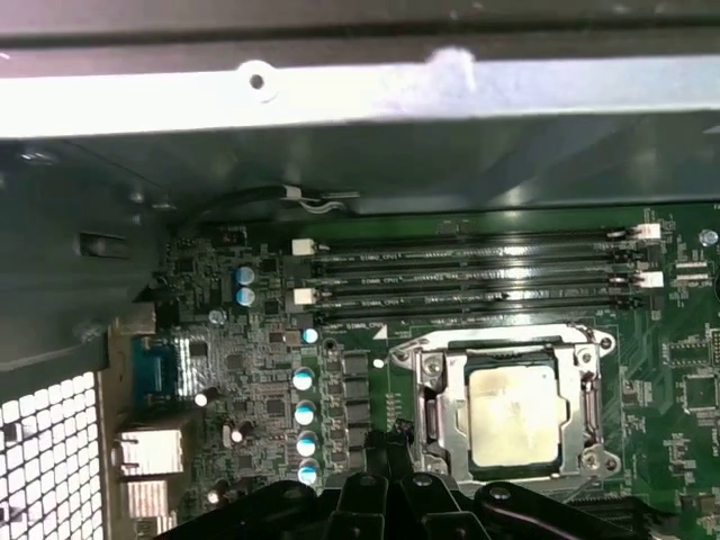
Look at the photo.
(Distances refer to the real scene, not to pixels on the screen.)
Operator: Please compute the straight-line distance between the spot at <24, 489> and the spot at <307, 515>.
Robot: approx 0.088 meters
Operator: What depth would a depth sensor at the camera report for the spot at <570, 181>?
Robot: 0.156 meters or so.
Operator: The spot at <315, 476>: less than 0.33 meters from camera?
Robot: Yes.
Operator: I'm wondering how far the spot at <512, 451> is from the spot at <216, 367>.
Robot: The distance is about 0.138 meters.
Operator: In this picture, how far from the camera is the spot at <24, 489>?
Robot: The camera is 0.125 meters from the spot at <24, 489>.
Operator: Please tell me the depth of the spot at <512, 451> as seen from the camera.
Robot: The depth is 0.197 meters.
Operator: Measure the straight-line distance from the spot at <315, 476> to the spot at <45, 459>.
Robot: About 0.104 meters, straight-line.
